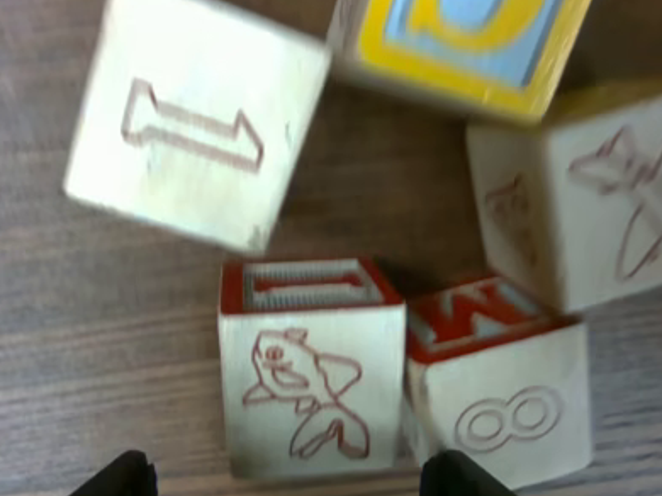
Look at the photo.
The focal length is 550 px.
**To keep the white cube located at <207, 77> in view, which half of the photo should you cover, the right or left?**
right

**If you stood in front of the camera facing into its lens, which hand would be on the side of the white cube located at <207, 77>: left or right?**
right

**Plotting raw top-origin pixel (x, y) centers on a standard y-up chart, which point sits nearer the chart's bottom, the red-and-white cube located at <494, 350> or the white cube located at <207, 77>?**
the white cube

